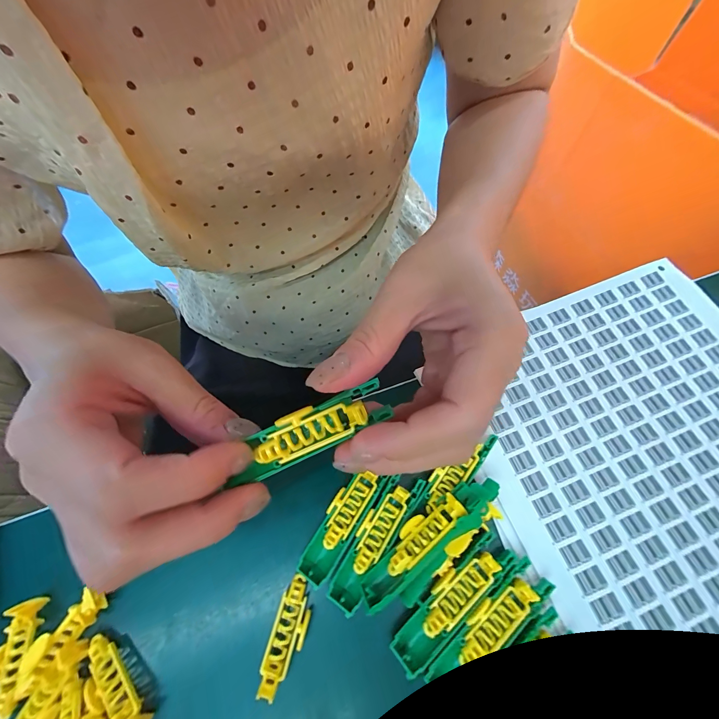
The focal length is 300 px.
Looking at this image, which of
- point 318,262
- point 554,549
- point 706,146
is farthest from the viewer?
point 706,146

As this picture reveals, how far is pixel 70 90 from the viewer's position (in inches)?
4.61

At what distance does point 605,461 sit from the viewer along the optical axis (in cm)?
18.9

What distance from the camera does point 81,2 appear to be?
0.350 ft

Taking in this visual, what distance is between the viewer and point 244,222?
0.763ft

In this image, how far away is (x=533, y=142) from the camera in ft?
0.699

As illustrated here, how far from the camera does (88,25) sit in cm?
11.2

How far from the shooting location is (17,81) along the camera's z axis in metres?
0.114

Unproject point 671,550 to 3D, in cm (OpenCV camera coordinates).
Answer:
(17.3, 10.6, 16.8)

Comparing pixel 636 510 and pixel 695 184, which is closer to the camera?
pixel 636 510

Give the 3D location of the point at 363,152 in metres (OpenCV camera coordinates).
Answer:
(0.003, -0.133, 0.196)

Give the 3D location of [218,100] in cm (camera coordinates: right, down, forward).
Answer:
(-6.6, -12.2, 14.2)

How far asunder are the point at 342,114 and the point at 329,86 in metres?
0.014

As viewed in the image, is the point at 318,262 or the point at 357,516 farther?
the point at 318,262

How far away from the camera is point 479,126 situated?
21.8cm

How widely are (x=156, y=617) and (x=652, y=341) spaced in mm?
359

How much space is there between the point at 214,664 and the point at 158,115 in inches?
10.90

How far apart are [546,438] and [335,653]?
17.4 centimetres

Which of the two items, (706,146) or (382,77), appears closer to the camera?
(382,77)

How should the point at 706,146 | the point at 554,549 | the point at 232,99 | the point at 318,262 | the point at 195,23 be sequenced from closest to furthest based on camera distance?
the point at 195,23, the point at 232,99, the point at 554,549, the point at 318,262, the point at 706,146

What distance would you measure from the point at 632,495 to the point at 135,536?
0.250 m

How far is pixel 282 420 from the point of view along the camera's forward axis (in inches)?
4.93

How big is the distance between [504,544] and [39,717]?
24.9 centimetres
